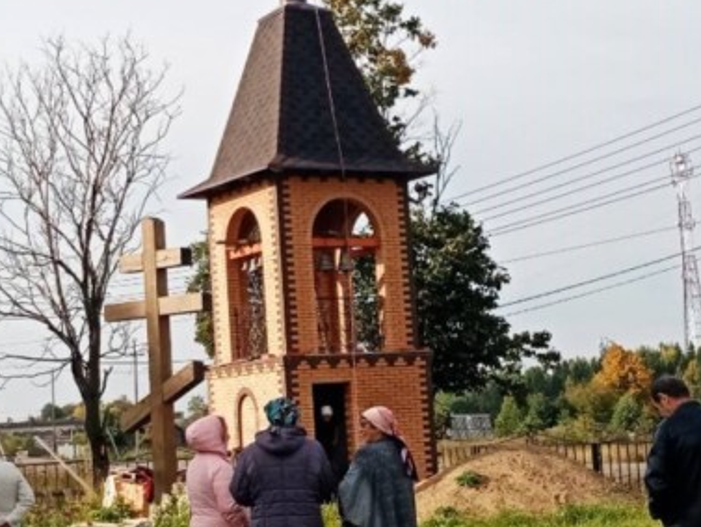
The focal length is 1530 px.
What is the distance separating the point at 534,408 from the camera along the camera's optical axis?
62.5 metres

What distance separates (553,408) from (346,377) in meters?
47.4

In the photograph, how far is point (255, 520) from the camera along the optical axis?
927 centimetres

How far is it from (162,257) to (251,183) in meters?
3.05

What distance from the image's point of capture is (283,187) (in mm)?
21296

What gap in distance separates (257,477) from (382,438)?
0.82m

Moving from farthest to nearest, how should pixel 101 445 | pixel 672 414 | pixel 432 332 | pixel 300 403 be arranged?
pixel 432 332 → pixel 101 445 → pixel 300 403 → pixel 672 414

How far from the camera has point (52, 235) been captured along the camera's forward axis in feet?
82.7

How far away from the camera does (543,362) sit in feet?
112

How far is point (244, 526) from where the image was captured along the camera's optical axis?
9.57m

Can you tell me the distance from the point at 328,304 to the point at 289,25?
4.13 meters

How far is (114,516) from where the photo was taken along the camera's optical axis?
67.9ft

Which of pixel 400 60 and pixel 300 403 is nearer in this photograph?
pixel 300 403

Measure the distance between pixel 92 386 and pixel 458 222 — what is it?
1070 centimetres

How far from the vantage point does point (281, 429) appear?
9.38 meters

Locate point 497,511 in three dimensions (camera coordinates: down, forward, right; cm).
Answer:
(313, 1952, 185)

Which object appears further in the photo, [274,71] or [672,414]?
[274,71]

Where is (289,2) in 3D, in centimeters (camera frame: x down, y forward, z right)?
(-387, 2277, -92)

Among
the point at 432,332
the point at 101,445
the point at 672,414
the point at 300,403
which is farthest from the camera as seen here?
the point at 432,332

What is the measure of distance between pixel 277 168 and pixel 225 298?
273 cm

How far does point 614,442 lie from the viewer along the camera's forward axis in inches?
993

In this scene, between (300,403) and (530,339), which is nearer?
(300,403)

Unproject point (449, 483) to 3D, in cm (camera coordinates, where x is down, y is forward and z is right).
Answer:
(287, 2013, 128)
